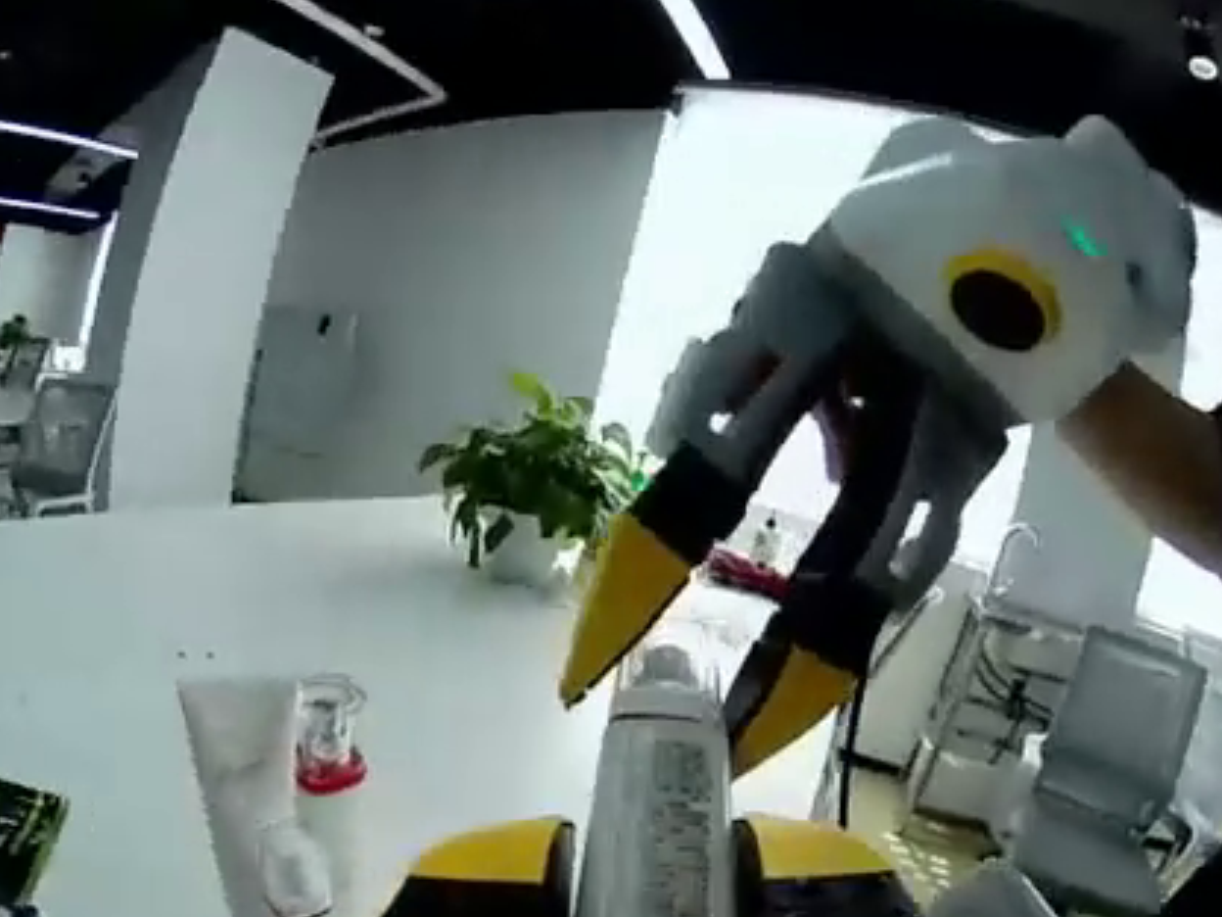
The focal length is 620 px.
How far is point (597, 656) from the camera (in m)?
0.147
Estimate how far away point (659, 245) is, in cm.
252.1
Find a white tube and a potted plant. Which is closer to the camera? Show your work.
White tube: pixel (239, 721), depth ≈ 22.4 cm
Potted plant: pixel (533, 492), depth ≈ 103.2 cm
Depths: 22.4 < 103.2
Closer to the camera: white tube
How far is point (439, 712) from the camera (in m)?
0.593
